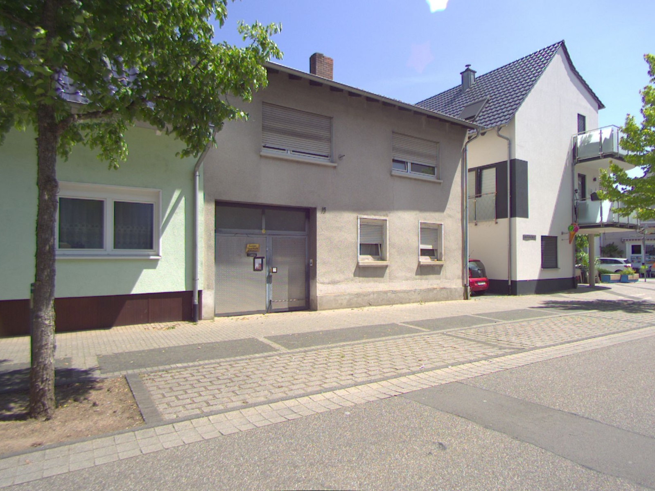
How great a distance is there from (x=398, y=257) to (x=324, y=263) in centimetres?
288

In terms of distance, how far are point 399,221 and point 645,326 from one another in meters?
6.61

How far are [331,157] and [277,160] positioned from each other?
5.82 ft

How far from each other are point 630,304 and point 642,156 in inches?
182

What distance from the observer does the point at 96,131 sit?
5769mm

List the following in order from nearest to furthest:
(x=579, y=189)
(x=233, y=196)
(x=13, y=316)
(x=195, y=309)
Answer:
(x=13, y=316), (x=195, y=309), (x=233, y=196), (x=579, y=189)

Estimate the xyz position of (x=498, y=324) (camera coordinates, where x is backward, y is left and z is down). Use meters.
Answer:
(-8.86, -3.72, 1.66)

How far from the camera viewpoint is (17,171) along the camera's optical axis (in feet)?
24.1

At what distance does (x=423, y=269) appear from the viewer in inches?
534

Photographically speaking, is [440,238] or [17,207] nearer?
[17,207]

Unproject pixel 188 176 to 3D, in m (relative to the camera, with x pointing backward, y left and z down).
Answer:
(-9.08, 3.15, -1.51)

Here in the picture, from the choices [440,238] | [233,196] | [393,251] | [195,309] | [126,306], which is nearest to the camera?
[126,306]

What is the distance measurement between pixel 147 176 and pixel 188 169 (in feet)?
2.93

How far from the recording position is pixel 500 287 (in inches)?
666

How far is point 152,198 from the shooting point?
28.8 ft

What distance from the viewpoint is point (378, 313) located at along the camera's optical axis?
1030 centimetres

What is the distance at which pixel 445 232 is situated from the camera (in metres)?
14.3

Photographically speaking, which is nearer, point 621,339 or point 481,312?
point 621,339

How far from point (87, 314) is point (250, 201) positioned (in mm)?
4443

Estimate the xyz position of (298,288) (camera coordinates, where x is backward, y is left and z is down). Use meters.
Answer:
(-11.22, 0.82, 1.15)

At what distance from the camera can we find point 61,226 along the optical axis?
25.9ft

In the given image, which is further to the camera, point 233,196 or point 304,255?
point 304,255

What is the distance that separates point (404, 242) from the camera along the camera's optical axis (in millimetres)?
13077
